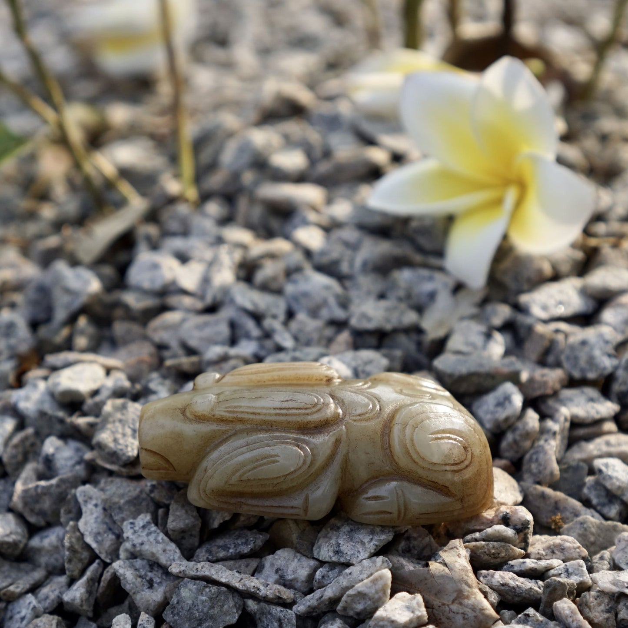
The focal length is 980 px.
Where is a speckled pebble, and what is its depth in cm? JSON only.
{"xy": [350, 540], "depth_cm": 21.1}
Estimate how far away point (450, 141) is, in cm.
27.4
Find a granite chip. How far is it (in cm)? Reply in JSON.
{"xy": [234, 581], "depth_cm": 20.6}
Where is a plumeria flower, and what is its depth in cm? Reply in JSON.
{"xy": [485, 167], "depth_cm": 27.1}
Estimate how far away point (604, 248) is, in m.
0.279
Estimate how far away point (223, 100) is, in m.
0.373
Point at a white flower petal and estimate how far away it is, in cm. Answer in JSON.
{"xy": [430, 190], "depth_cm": 27.9}
